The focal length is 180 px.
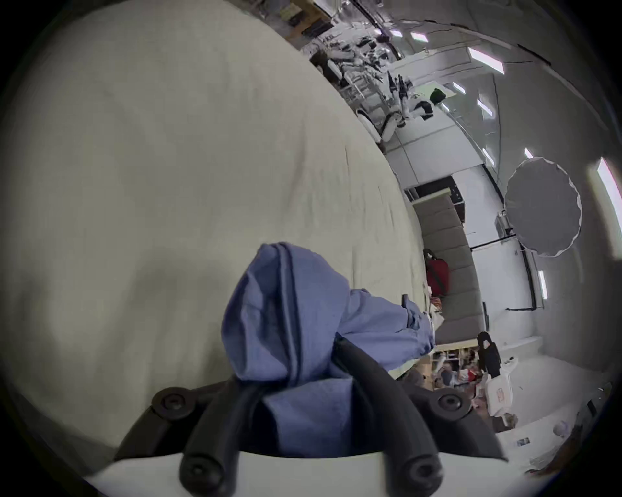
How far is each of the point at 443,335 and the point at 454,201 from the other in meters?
3.93

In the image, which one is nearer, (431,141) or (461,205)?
(431,141)

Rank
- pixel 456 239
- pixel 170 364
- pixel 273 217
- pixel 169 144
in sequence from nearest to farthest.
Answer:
pixel 170 364, pixel 169 144, pixel 273 217, pixel 456 239

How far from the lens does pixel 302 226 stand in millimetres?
223

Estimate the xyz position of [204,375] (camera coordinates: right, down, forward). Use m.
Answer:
(-0.077, 0.091, 0.097)

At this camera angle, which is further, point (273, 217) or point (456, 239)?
point (456, 239)

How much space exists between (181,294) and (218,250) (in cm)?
4.6

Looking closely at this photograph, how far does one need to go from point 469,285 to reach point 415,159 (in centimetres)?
268.4

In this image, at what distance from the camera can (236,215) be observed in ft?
0.52

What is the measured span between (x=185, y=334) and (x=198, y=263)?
53 mm

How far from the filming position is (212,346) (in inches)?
4.36

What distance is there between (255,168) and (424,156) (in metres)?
3.49

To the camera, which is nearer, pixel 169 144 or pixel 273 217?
pixel 169 144

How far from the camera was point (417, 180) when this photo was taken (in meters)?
2.60

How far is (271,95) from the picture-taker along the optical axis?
252mm

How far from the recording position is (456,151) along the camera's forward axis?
2156mm

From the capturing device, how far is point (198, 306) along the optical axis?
11.4cm

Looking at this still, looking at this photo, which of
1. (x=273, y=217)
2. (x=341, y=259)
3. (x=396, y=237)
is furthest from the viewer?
(x=396, y=237)

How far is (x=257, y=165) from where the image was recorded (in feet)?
0.63

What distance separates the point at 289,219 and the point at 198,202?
0.10m

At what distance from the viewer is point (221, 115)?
0.16 metres

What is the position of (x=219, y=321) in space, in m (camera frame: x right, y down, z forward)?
(-0.070, 0.055, 0.122)

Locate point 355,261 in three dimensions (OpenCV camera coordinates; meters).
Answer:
(0.074, 0.021, 0.305)
